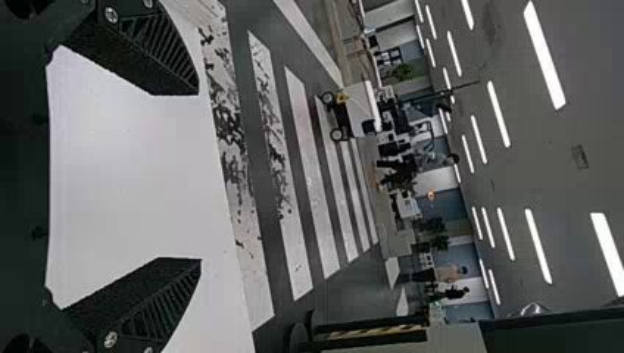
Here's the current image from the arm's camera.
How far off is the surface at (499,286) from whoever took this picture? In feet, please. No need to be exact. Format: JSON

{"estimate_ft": 33}

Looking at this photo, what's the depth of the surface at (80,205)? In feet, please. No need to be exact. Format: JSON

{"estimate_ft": 1}

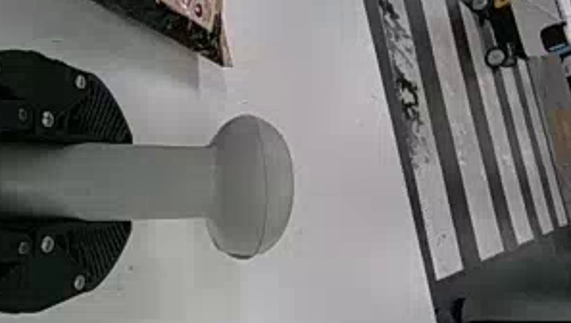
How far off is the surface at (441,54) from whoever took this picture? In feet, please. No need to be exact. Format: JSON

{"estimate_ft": 11}

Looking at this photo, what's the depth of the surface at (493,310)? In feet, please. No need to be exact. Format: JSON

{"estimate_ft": 9}

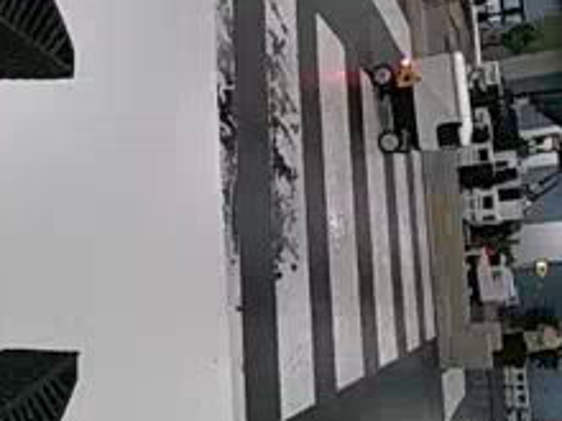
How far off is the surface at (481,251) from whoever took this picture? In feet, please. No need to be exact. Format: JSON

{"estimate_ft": 29}

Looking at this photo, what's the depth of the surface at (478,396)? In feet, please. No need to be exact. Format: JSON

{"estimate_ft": 30}

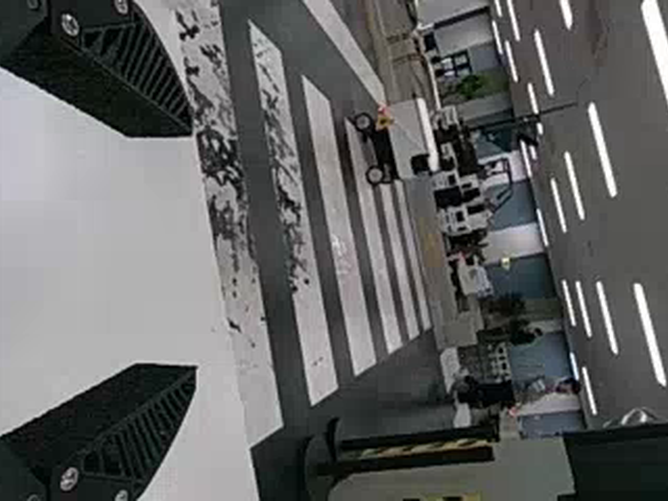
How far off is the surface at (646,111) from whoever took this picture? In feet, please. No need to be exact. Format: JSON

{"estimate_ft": 14}

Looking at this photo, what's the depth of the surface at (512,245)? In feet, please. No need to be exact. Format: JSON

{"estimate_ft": 45}

